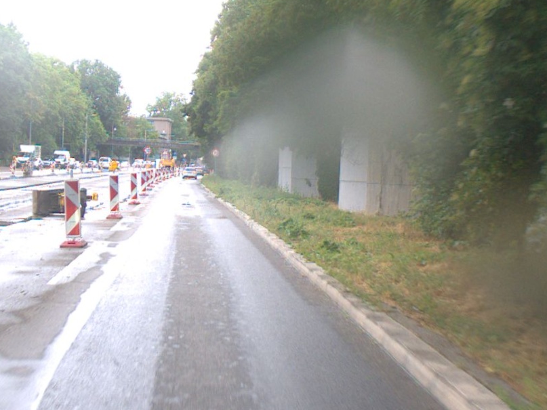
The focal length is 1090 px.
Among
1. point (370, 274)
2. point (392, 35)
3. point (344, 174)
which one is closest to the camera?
point (392, 35)

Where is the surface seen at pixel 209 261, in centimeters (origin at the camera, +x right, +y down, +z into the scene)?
(-107, 89, 1826)

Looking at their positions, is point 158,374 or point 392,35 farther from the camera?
point 392,35

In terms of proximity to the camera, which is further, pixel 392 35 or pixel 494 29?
pixel 392 35

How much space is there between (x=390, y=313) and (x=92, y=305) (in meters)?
3.53

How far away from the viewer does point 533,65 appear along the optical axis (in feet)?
26.9

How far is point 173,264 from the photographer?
1741cm

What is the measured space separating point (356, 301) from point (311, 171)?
1548 inches

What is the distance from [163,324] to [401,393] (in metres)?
3.59

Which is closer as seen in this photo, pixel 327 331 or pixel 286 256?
pixel 327 331

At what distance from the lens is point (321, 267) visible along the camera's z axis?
1574 centimetres

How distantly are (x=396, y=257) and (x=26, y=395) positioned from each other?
1045 cm

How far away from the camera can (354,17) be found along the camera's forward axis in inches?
495

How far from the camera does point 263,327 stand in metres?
10.7

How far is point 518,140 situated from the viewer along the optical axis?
35.1 ft

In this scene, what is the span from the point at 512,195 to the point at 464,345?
5885mm

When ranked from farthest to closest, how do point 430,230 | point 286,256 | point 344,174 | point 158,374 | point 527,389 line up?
point 344,174 > point 430,230 > point 286,256 > point 158,374 > point 527,389

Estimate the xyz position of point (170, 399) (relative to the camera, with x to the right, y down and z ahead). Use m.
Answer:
(-0.69, 1.24, 7.31)

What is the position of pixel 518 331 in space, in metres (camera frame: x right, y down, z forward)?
(2.19, 1.07, 9.96)

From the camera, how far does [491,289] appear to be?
479 inches

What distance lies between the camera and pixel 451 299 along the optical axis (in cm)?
1182

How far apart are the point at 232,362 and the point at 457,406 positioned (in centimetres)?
218

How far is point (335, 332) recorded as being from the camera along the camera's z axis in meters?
10.6
